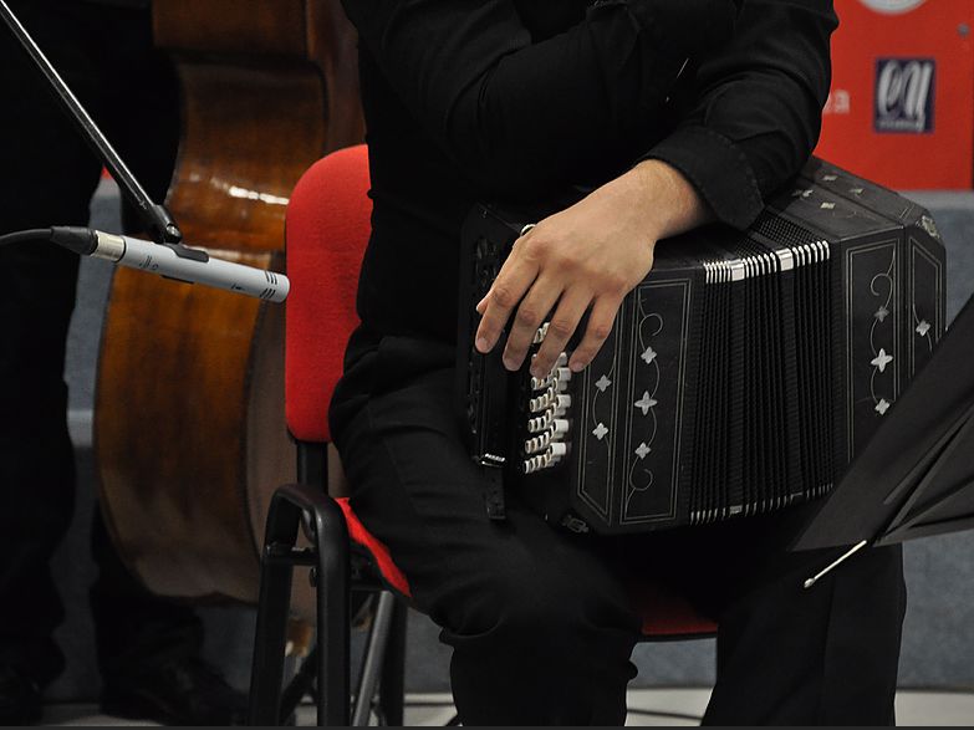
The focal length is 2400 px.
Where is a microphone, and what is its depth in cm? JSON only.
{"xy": [173, 261], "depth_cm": 194.5}
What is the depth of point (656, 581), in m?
2.44
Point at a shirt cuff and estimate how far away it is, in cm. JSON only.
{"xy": [714, 172], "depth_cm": 227.6}
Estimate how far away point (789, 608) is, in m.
2.28
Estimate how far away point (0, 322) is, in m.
3.28
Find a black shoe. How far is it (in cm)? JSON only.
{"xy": [176, 697], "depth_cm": 339.1}
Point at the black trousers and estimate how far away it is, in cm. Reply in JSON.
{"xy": [575, 585], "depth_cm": 224.1}
